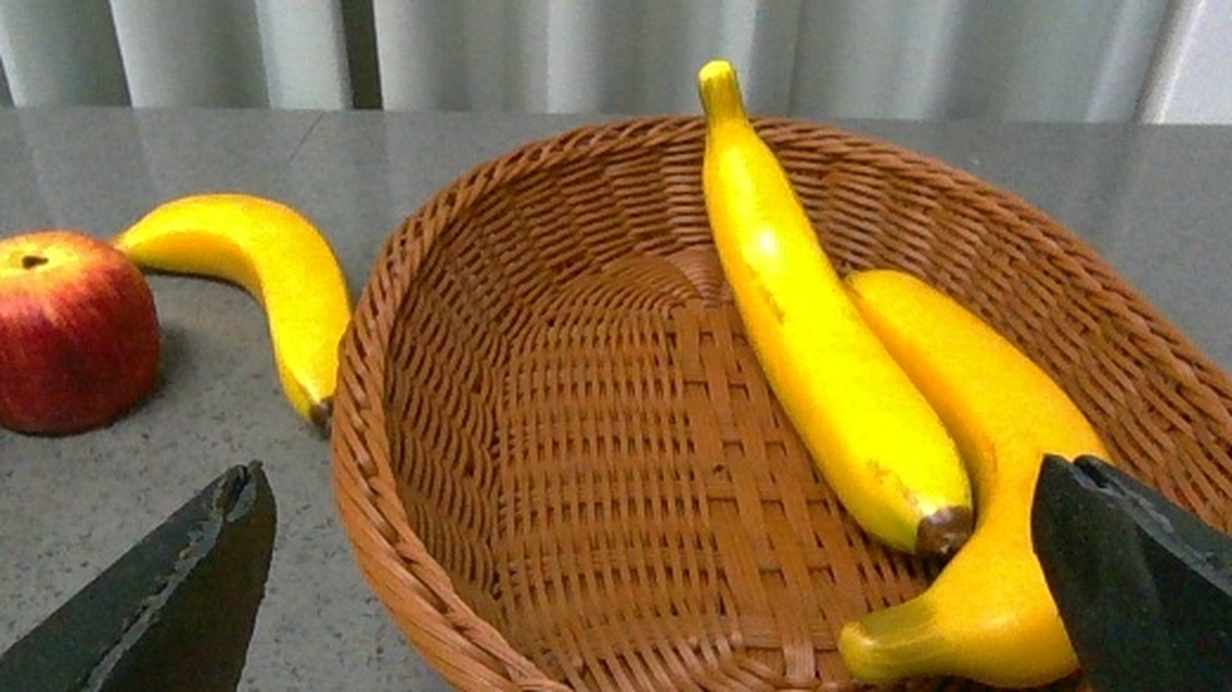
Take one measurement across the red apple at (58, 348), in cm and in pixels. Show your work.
True size ≈ 7.4 cm
Endpoints: (30, 235), (79, 430)
Size in pixels = sqrt((79 - 30)^2 + (430 - 235)^2) = 201 px
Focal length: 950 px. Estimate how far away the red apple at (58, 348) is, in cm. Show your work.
Distance from the camera = focal length * true size / size in pixels = 950 * 7.4 / 201 = 35.0 cm
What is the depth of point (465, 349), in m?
0.349
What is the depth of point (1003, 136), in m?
0.625
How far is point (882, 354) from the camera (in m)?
0.315
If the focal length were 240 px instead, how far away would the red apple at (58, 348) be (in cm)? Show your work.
Distance from the camera = focal length * true size / size in pixels = 240 * 7.4 / 201 = 8.8 cm
